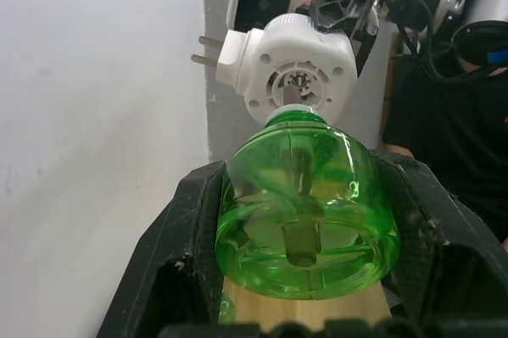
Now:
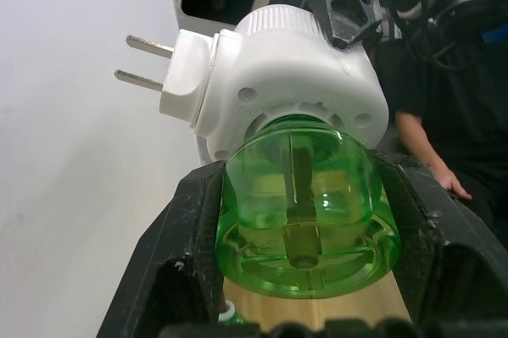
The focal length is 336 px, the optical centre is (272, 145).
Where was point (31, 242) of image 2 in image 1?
[60, 191]
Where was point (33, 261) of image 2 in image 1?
[59, 208]
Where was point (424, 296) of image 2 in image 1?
on the gripper
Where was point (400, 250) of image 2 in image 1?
on the gripper
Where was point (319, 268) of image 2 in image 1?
on the gripper
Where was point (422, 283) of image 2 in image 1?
on the gripper
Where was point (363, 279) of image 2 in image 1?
on the gripper
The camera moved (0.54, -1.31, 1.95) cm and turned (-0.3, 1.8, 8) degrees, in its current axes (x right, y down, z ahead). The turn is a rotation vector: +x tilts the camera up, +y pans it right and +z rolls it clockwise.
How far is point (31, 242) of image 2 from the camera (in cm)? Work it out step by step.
In image 1: (60, 191)
Lens distortion: small
With the camera's turn undone = (60, 191) rotated by (0.3, -1.8, -8) degrees = (54, 220)
Parallax in x = 54 - 31 = 23 px
Pixels from centre = 54 - 272 = -218 px
Depth = (focal length * move right - pixels from centre * move ahead) / parallax = (336 * 0.54 - (-218) * 1.95) / 23 = (181.44 - (-425.1)) / 23 = 606.54 / 23 = 26.4 cm
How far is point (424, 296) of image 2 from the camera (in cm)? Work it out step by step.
In image 1: it moves with the camera, so can't triangulate
Depth by eye ~ 6.9 cm
